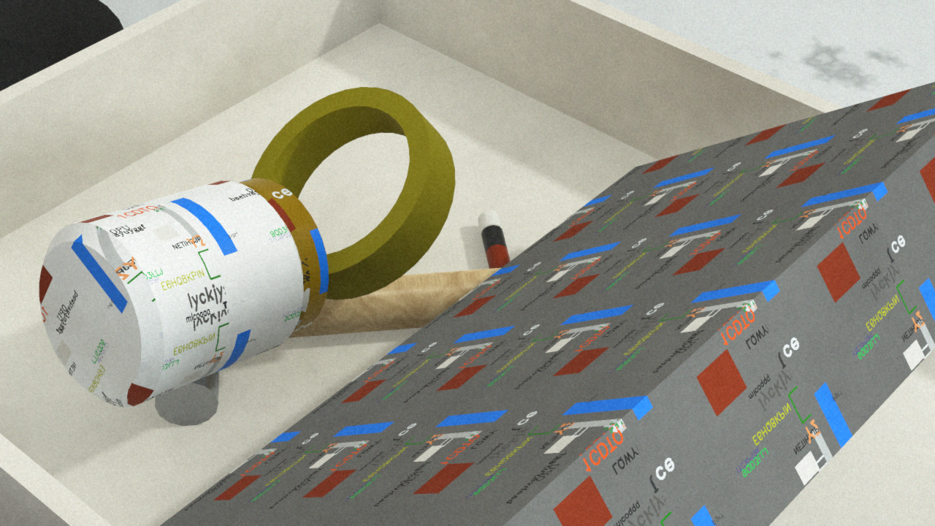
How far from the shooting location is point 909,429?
0.654m

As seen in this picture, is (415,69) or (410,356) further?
(415,69)

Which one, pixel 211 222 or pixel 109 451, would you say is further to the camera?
pixel 109 451

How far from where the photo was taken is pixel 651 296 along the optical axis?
0.505 metres

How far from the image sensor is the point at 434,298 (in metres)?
0.685

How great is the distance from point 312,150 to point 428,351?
6.16 inches

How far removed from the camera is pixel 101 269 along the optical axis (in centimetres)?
57.1

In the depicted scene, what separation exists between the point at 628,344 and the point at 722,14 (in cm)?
49.6

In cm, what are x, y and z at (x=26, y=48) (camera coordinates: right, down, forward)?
(-25.9, -12.6, 88.0)

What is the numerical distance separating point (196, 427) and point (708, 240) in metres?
0.249

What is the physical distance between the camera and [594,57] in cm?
79.6

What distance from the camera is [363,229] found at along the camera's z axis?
75.7 cm

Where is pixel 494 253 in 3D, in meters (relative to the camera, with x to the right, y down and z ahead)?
(0.013, -0.005, 0.727)

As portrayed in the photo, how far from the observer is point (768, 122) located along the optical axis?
73.7 centimetres

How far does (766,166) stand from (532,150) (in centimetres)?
23.5

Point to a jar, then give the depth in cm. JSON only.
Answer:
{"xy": [181, 287], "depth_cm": 57.3}

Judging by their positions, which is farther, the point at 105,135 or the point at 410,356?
the point at 105,135

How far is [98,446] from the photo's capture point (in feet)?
2.117
